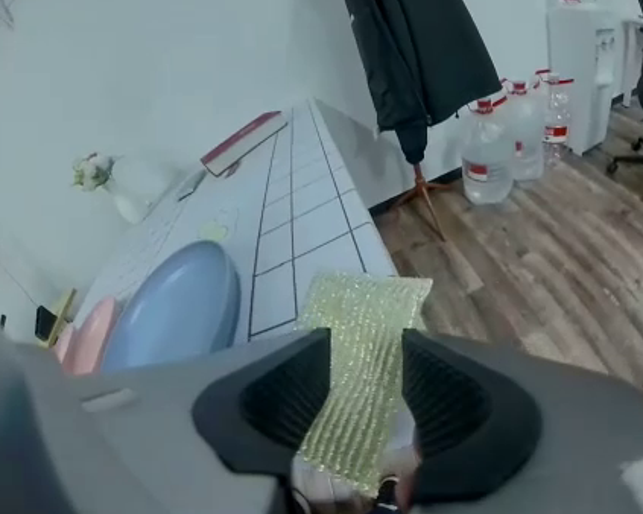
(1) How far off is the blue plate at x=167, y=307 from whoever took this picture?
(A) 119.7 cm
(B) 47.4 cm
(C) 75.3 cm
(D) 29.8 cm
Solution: D
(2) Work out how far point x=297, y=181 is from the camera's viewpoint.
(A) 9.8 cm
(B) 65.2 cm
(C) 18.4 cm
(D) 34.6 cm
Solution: D
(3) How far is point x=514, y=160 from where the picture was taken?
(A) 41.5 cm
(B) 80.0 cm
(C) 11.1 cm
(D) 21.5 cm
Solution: B
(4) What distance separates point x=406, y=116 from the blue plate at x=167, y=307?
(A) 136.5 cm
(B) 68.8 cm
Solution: B
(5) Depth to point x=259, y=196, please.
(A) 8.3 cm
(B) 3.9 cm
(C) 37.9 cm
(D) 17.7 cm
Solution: C
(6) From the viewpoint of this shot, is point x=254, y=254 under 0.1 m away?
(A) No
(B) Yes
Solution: A
